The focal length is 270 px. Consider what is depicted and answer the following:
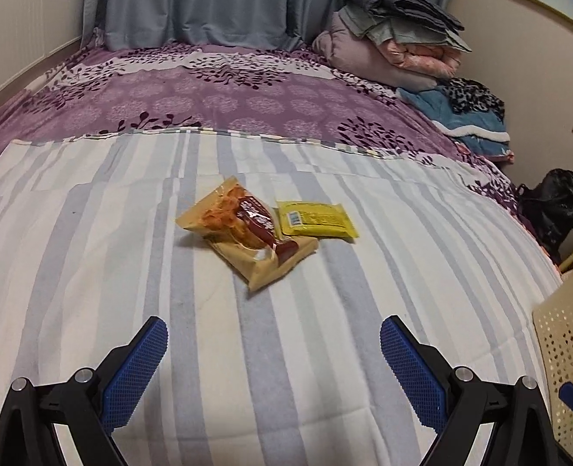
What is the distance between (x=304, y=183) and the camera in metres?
0.330

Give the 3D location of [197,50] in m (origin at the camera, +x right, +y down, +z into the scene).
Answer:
(-0.334, -0.725, 0.826)

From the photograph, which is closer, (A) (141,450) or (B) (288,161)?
(A) (141,450)

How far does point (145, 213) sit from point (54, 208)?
4.86 inches

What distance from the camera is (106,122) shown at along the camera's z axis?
1.457 ft

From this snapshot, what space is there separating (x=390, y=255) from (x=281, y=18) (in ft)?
4.000

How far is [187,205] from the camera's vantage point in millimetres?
256

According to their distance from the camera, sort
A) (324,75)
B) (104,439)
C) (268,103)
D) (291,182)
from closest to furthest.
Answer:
(104,439) < (291,182) < (268,103) < (324,75)

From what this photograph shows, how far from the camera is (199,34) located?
3.064ft

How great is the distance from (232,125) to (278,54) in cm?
76.6

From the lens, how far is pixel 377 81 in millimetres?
1069

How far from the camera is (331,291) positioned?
0.716ft

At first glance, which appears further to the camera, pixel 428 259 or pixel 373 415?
pixel 428 259

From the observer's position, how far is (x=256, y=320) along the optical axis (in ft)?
0.615

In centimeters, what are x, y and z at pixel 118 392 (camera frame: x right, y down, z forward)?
(-5.1, 4.9, 5.9)

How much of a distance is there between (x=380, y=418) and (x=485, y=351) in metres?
0.151

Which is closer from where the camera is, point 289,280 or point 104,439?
point 104,439

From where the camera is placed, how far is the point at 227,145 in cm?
44.9

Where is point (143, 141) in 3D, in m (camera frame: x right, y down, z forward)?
(-0.251, -0.166, 0.404)

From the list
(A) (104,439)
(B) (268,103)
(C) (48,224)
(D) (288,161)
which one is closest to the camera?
(A) (104,439)

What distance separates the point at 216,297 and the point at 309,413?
0.109m

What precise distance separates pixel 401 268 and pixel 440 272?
5.9 centimetres

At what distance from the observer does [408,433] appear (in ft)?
0.469
